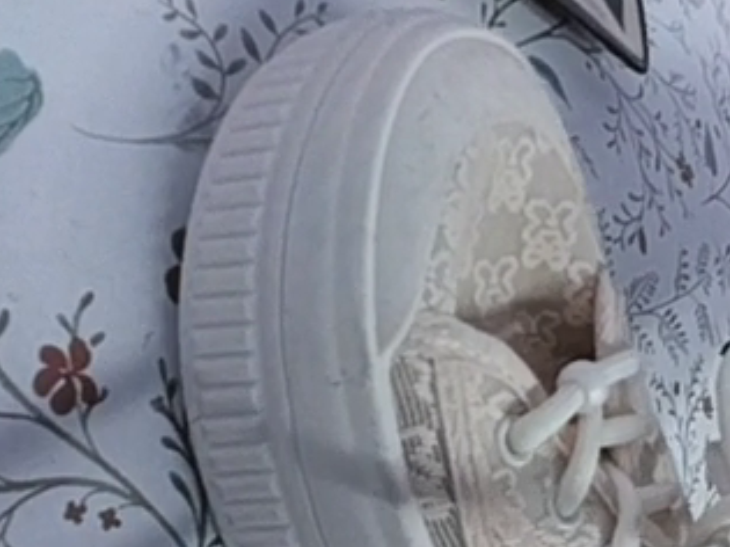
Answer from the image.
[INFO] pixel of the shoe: [351, 270]
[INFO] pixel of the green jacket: not in this picture
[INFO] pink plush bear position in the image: not in this picture
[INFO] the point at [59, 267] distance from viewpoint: 13.2 cm
